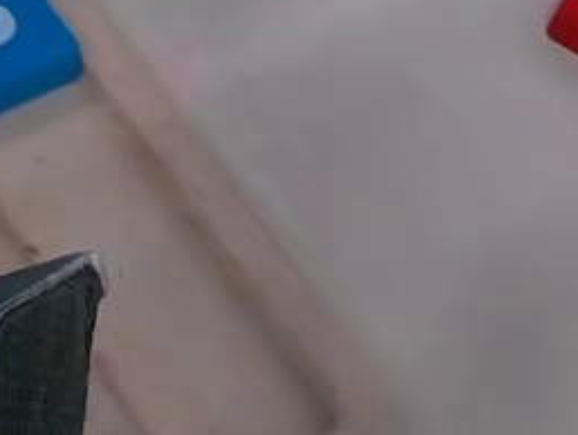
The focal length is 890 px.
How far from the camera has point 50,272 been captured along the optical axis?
9.1cm

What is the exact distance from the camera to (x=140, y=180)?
0.184 meters

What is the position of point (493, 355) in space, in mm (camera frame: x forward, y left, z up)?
(175, -41, -28)

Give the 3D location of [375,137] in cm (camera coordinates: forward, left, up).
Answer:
(19.6, -1.9, 1.8)

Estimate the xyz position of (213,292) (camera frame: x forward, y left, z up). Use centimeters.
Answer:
(17.4, 1.5, -1.5)

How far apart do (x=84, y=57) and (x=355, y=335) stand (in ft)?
0.280

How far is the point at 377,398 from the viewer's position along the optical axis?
0.168 metres

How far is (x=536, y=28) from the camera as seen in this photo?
8.60 inches

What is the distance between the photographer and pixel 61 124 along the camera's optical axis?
18.9cm

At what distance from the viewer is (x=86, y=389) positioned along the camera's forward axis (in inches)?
3.81

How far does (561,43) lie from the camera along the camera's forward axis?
21.6 cm

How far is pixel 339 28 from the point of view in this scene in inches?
8.25

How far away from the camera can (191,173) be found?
186mm
